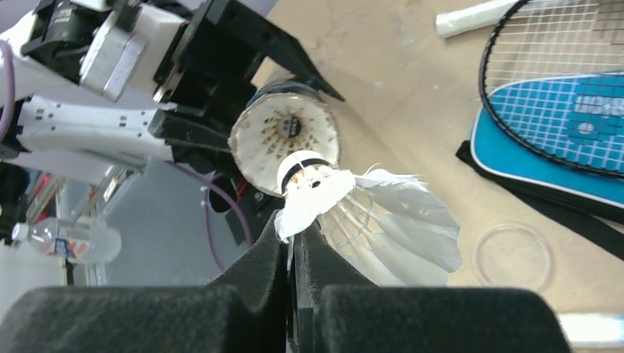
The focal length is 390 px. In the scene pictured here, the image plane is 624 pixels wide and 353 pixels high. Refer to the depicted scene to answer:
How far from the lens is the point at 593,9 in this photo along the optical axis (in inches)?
14.12

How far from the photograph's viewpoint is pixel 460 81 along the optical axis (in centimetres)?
45.7

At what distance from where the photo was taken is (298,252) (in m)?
0.10

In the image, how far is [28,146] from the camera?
0.49 meters

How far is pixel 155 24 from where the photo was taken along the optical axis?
0.827 ft

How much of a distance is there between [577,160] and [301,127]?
260 millimetres

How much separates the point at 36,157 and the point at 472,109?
86.3 cm

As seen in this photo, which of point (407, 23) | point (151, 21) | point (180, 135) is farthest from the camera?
point (407, 23)

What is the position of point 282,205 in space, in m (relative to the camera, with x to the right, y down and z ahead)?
(-0.046, 0.043, 0.580)

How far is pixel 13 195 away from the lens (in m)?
1.49

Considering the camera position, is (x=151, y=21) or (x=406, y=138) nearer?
(x=151, y=21)

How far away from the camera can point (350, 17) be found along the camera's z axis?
60.2 cm

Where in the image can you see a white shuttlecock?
(366, 212)

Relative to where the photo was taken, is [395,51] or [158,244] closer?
[395,51]

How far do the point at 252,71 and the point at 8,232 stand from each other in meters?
1.60

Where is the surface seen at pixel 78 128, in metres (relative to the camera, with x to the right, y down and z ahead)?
(-0.307, -0.063, 0.493)

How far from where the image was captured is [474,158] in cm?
39.9
